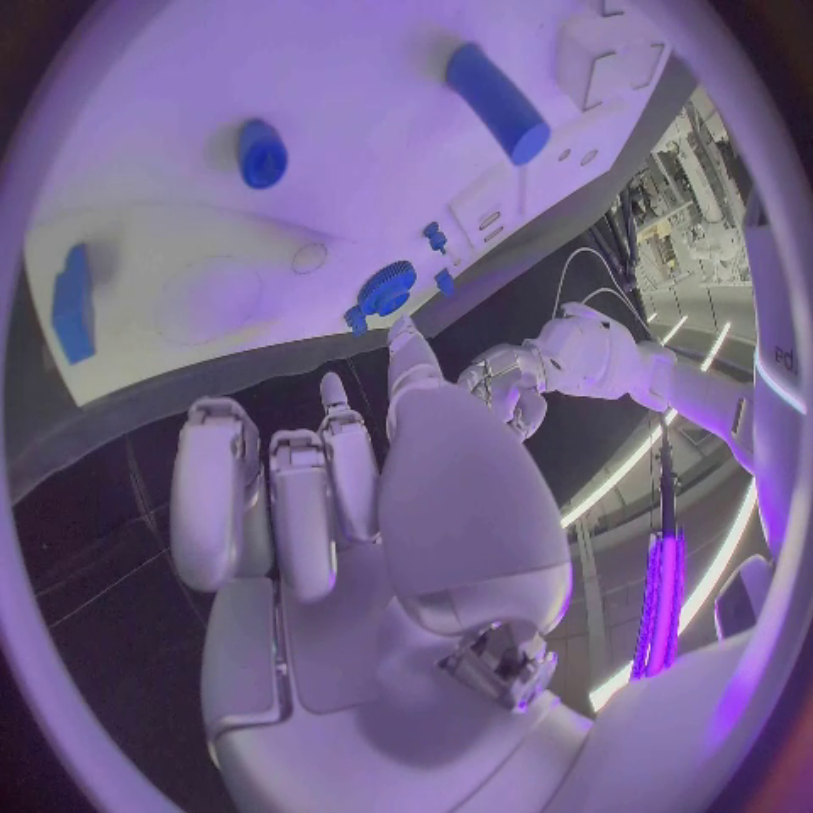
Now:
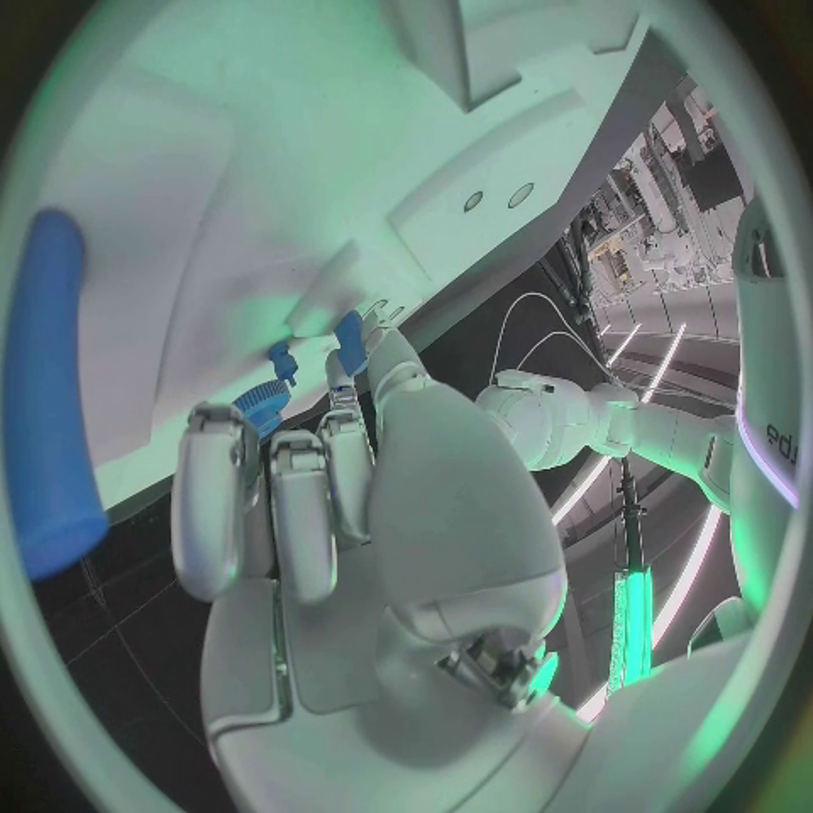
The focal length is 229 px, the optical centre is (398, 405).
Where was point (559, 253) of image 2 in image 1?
[610, 225]
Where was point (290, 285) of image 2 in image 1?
[468, 175]
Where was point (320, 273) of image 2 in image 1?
[481, 175]
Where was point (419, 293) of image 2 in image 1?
[512, 221]
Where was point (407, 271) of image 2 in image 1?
[514, 197]
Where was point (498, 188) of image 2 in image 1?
[577, 150]
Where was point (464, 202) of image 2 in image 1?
[559, 155]
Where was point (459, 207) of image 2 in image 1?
[556, 157]
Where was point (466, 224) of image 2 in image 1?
[555, 170]
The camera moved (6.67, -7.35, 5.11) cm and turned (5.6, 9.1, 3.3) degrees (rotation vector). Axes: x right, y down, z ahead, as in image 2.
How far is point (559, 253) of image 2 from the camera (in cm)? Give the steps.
In image 1: (610, 225)
Lens distortion: too large to triangulate
Depth ≈ 57.5 cm
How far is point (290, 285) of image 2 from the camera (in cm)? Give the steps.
In image 1: (468, 175)
Lens distortion: too large to triangulate
Depth ≈ 8.8 cm
